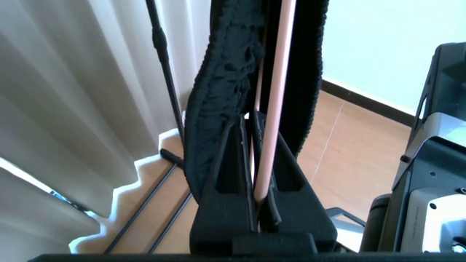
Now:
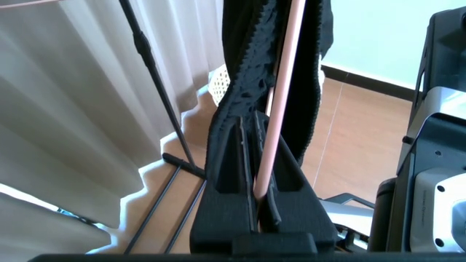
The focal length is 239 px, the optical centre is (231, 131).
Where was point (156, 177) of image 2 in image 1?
[152, 172]
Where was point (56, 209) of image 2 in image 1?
[49, 191]
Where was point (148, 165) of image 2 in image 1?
[144, 159]
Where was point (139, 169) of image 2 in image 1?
[135, 162]
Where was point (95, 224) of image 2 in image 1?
[86, 212]
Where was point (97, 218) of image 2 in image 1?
[90, 206]
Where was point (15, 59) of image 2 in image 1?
[34, 39]
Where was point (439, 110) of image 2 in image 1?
[437, 134]
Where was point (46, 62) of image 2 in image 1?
[62, 46]
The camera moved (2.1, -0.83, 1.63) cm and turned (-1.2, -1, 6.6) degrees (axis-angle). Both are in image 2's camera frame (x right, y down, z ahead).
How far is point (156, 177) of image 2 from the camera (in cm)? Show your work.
Same point in image 1: (152, 172)
Lens distortion: small
With the camera's turn undone = (152, 172) rotated by (1.2, 1, -6.6) degrees = (162, 175)
Shift in x = 162 - 156 = 6 px, too small to triangulate
Estimated depth ≈ 122.8 cm
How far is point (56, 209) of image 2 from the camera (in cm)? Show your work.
Same point in image 1: (49, 191)
Lens distortion: small
With the camera's turn undone = (49, 191) rotated by (1.2, 1, -6.6) degrees = (64, 205)
Shift in x = 64 - 56 = 8 px, too small to triangulate
Estimated depth ≈ 77.0 cm
